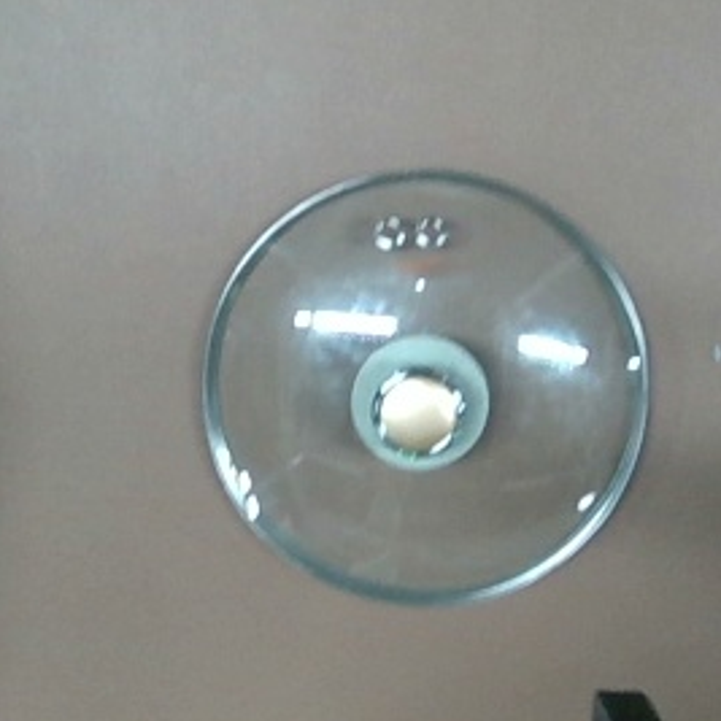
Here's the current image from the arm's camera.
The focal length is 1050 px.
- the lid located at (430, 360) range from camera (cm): 53.4
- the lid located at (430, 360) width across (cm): 24.0
